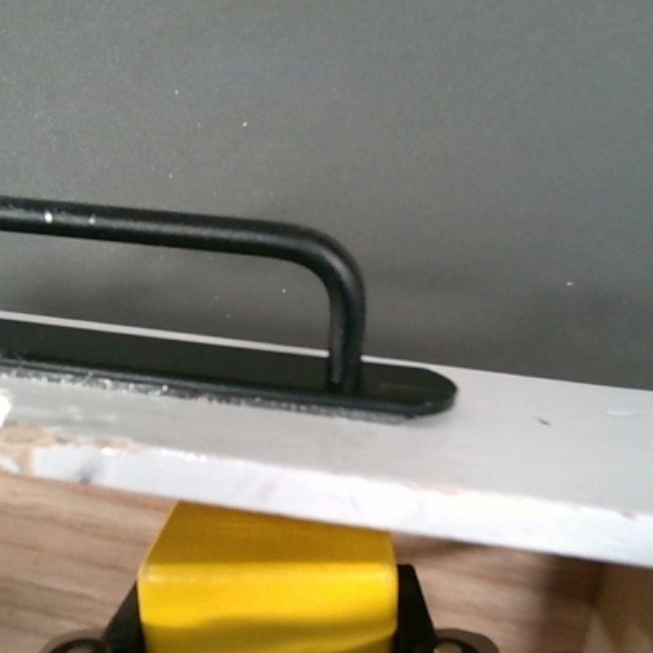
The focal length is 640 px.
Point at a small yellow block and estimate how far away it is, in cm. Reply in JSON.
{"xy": [268, 612], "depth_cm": 12.2}
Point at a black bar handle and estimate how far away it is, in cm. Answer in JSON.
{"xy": [301, 246], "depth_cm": 12.2}
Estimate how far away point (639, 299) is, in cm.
26.5
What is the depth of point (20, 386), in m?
0.12
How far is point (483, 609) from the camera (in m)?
0.18
